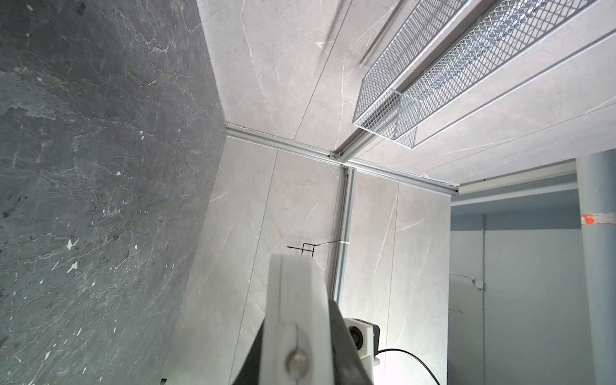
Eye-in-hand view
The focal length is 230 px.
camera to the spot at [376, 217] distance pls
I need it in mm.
roughly 911 mm

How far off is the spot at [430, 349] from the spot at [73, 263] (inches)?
roughly 41.4 in

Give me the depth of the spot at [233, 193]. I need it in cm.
roughly 80.3 cm

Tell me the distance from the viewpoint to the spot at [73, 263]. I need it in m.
roughly 0.212 m

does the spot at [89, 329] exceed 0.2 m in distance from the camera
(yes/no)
yes

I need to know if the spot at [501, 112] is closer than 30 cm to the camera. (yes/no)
no

